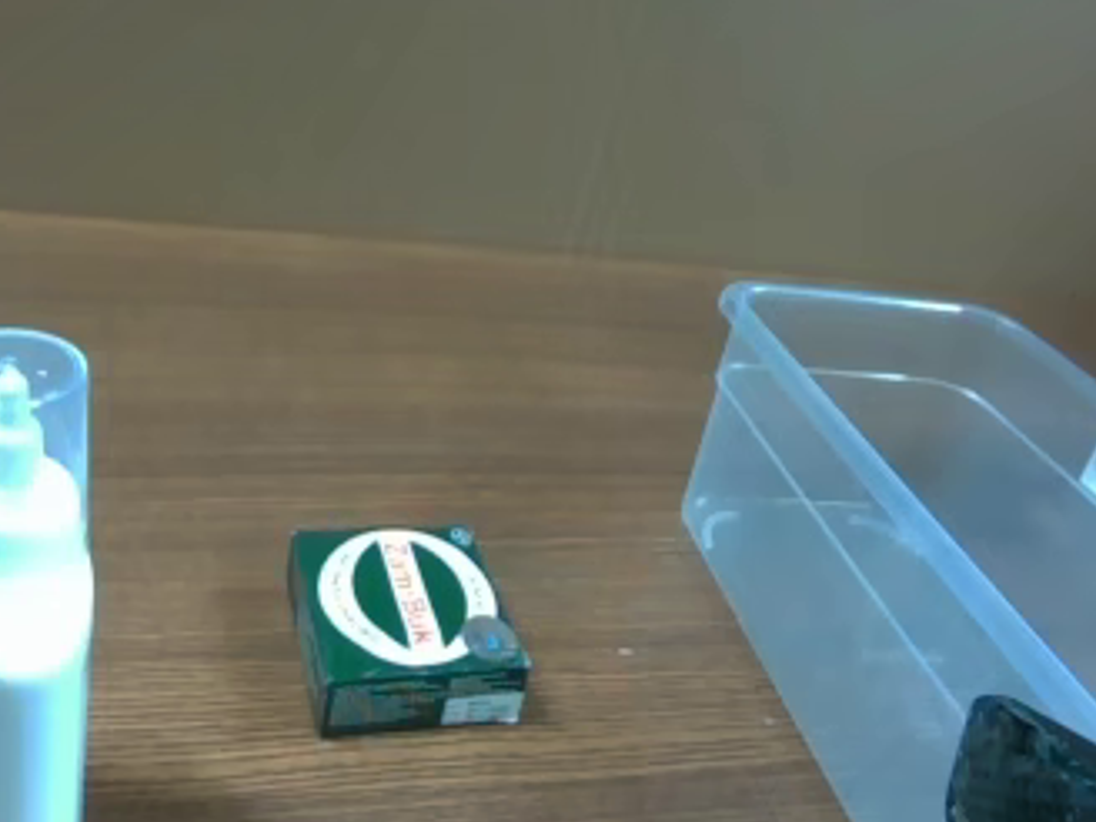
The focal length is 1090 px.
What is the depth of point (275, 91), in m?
0.573
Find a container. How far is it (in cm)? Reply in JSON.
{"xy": [937, 579], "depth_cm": 27.7}
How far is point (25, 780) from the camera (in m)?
0.217
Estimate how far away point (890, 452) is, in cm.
44.8
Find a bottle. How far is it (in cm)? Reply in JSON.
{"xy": [1, 375], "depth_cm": 20.7}
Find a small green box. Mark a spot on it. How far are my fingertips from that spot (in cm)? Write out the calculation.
Where the fingertips would meet: at (431, 751), depth ~ 9.5 cm
Small green box: at (416, 659), depth ~ 31.6 cm
Forward = object depth - fingertip depth = 31.6 - 9.5 = 22.1 cm
Right of the fingertips ~ -0.7 cm
Down from the fingertips ~ 5.1 cm
Total distance = sqrt(forward**2 + right**2 + down**2) = sqrt(22.1**2 + (-0.7)**2 + 5.1**2) = 22.7 cm
